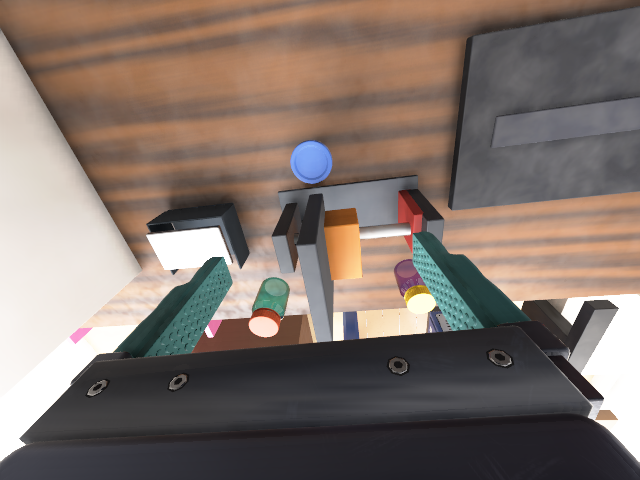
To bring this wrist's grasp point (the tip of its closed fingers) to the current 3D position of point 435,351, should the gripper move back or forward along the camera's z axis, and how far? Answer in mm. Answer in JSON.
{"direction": "back", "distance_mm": 96}

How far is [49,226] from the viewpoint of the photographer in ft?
1.178

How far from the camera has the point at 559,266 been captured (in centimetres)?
45.7

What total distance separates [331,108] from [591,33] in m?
0.301

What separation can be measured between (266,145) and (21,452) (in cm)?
38.0

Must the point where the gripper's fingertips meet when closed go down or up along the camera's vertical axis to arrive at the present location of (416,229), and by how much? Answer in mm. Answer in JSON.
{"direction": "up", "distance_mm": 25}

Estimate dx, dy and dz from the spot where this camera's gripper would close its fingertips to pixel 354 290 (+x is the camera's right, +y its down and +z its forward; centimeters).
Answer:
(7.1, 9.0, 35.8)

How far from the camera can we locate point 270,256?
0.480 m

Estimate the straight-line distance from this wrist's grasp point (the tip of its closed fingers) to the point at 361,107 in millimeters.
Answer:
283

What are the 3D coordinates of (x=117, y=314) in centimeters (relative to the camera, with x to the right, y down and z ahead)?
(-46.4, 17.1, 58.2)

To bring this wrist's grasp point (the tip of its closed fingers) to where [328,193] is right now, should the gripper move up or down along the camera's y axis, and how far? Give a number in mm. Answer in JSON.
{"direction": "up", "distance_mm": 86}

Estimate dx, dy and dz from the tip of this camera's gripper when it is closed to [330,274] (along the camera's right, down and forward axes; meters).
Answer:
(0.015, 0.033, 0.176)

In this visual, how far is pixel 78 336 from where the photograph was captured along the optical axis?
1.149 meters

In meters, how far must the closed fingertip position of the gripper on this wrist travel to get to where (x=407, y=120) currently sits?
0.297

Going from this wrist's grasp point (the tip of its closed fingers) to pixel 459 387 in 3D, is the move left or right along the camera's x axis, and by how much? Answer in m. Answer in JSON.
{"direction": "right", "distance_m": 0.028}

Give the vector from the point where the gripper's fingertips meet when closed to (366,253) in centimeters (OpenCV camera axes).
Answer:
(8.7, 1.3, 31.3)

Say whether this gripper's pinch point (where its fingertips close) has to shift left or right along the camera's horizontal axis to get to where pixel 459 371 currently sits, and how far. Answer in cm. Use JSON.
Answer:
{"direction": "right", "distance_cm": 3.0}

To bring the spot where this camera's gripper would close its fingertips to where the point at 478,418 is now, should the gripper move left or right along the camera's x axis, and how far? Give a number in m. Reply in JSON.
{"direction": "right", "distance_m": 0.029}

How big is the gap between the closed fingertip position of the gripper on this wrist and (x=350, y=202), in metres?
0.272

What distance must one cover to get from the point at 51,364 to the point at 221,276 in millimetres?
2314
